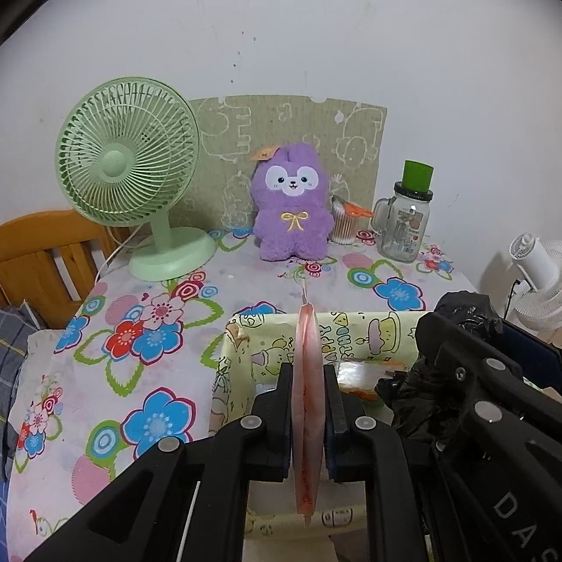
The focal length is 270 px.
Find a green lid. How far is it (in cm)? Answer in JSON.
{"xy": [417, 174], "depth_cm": 37.8}
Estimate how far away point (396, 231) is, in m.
0.444
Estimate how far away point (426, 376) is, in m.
0.100
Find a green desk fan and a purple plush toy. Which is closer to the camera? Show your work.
Green desk fan: pixel (127, 145), depth ≈ 22.0 cm
Purple plush toy: pixel (290, 186), depth ≈ 41.1 cm
Comparison: 22.0 < 41.1
Closer to the camera: green desk fan
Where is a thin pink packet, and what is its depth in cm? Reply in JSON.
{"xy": [307, 383], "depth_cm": 8.7}
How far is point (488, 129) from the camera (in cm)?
42.1
